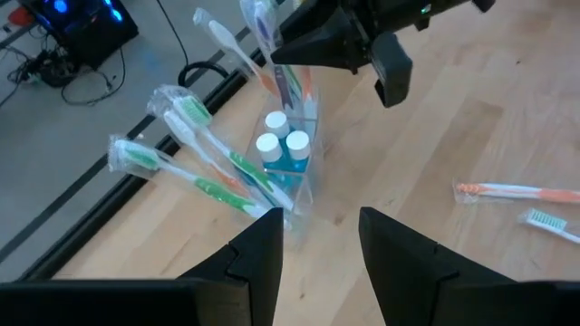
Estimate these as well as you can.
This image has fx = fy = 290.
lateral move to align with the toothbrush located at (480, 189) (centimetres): right: 19.8
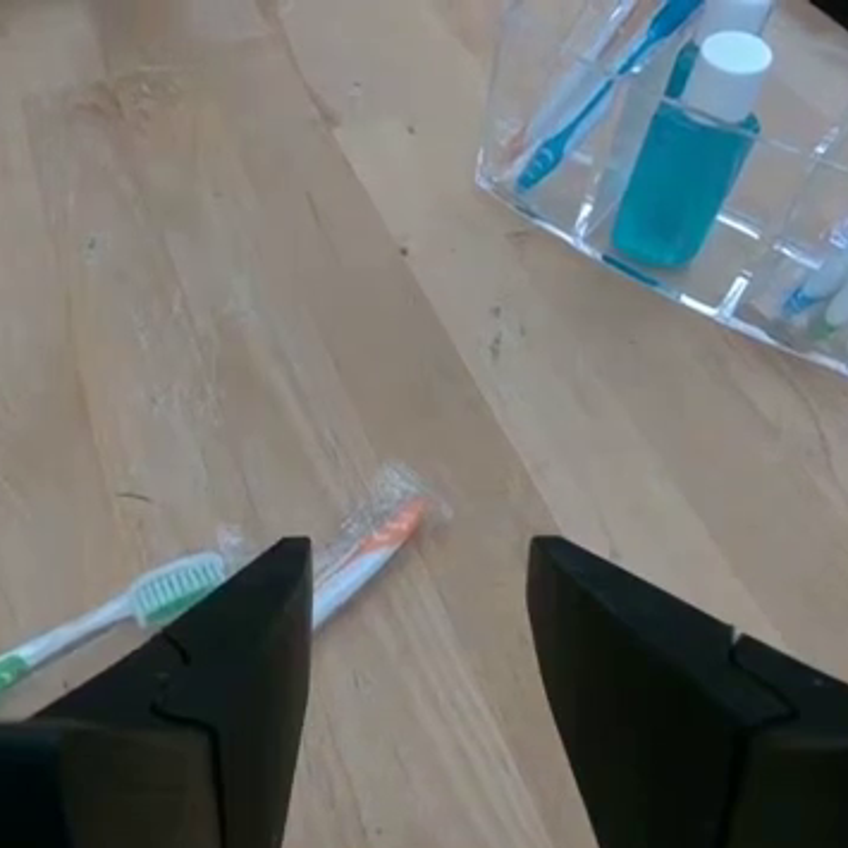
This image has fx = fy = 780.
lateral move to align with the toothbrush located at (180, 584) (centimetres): left: 6.1
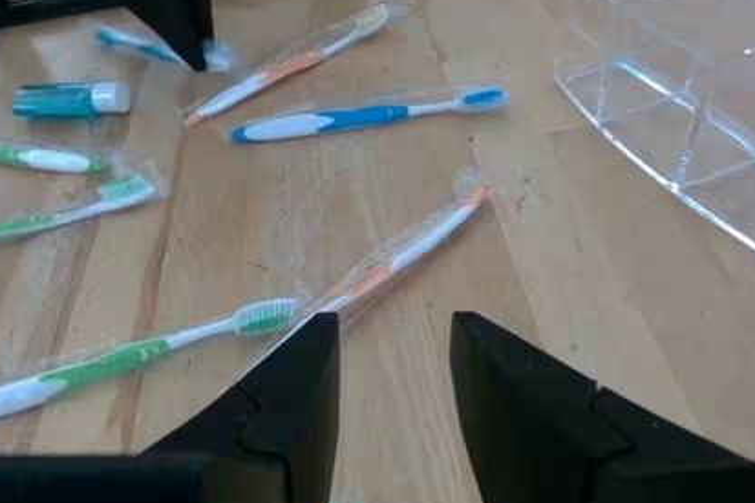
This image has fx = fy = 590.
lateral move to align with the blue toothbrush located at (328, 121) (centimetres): left: 1.8
